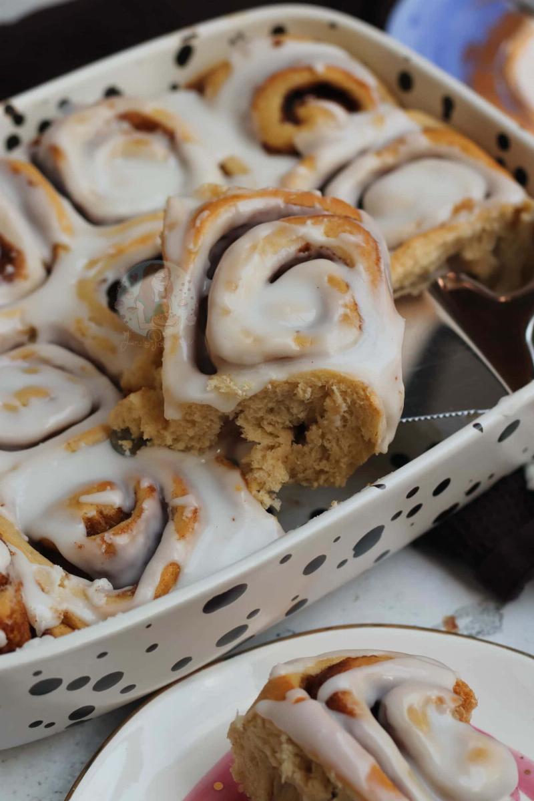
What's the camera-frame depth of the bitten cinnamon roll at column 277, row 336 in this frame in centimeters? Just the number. 43.9
